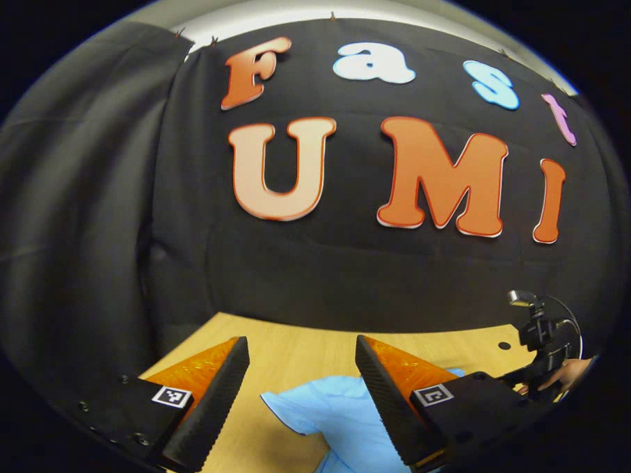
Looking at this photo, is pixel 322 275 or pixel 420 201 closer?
pixel 420 201

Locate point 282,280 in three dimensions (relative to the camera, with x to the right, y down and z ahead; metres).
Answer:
(-0.099, 0.150, 0.646)

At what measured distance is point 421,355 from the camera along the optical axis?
49.7cm

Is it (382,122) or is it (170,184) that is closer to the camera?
(382,122)

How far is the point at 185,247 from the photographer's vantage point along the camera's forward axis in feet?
2.210

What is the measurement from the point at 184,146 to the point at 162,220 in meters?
0.310

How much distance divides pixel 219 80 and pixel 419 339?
1266 millimetres

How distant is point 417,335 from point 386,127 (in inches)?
27.50

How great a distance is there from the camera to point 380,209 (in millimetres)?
535

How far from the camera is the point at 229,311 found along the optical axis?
730 millimetres

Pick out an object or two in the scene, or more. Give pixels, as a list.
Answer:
- outstretched sleeve [318,412]

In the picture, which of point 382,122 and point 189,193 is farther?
point 189,193

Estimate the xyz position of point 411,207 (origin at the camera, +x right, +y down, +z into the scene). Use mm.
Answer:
(240, -82, 517)

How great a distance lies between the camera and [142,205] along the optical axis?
0.600 m

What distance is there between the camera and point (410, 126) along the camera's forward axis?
0.469m

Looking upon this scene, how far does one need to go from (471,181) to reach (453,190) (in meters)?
0.067

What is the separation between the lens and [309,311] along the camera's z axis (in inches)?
26.02

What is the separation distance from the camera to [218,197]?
632mm
